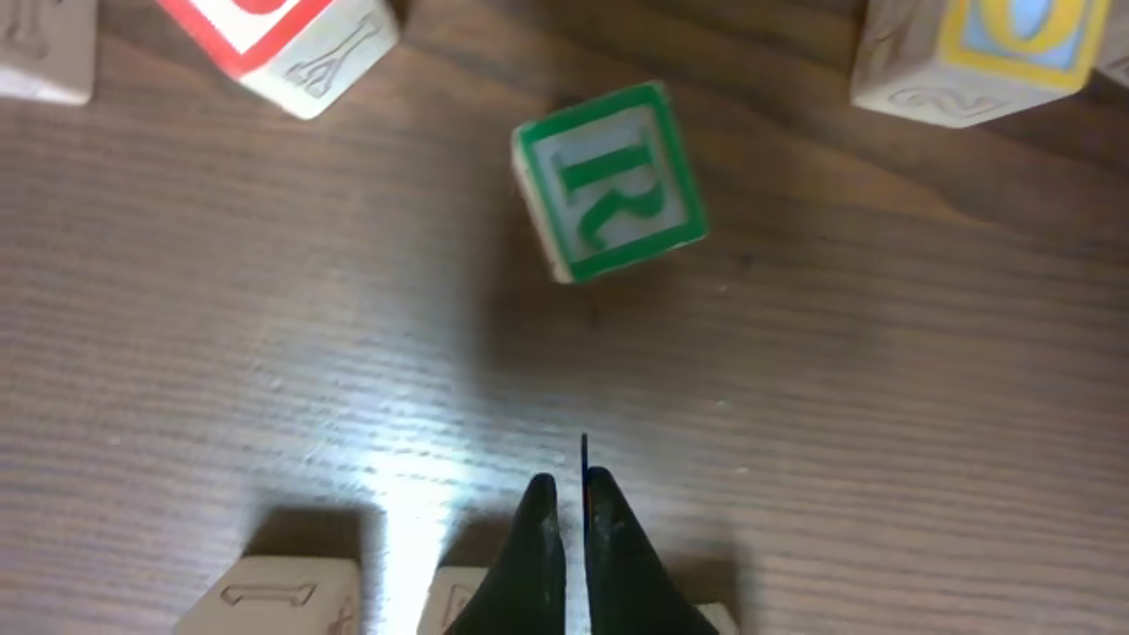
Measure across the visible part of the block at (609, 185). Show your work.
Physical span ~ 3.0 cm
Opposite edges: (582, 105), (635, 262)
Apparent span = sqrt((635 - 582)**2 + (262 - 105)**2) = 166 px
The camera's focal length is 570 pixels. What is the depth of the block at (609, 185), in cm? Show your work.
Depth = focal length * physical span / apparent span = 570 * 3.0 / 166 = 10.3 cm
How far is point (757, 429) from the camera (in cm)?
14.1
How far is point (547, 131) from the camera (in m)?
0.103
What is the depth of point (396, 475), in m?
0.138
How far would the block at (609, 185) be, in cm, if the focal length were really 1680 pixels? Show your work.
Depth = focal length * physical span / apparent span = 1680 * 3.0 / 166 = 30.4 cm
